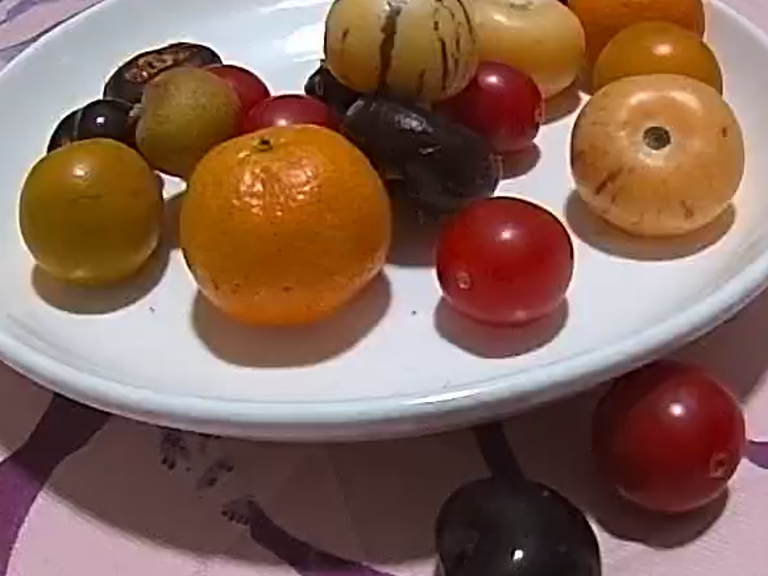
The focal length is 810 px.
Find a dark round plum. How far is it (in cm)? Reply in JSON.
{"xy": [517, 570], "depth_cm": 12.8}
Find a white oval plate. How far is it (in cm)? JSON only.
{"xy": [751, 284], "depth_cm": 14.7}
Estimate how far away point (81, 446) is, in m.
0.178
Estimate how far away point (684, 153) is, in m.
0.181
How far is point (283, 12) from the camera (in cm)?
29.6
